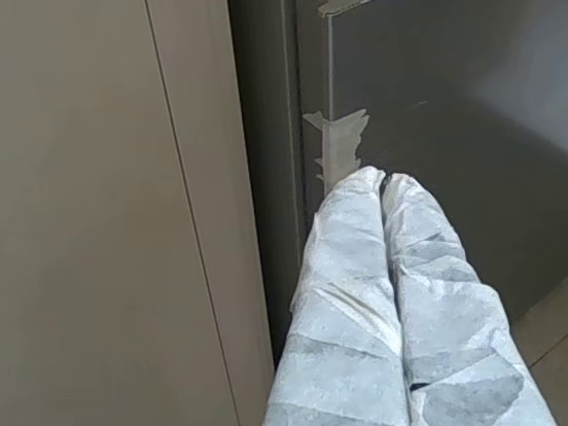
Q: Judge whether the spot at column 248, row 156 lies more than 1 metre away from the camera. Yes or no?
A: no
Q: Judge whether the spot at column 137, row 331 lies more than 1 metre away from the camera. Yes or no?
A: no
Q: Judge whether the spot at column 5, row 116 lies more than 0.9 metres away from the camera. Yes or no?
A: no
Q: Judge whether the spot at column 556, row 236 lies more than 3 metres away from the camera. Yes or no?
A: no
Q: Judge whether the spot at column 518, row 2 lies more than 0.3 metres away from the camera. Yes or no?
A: yes
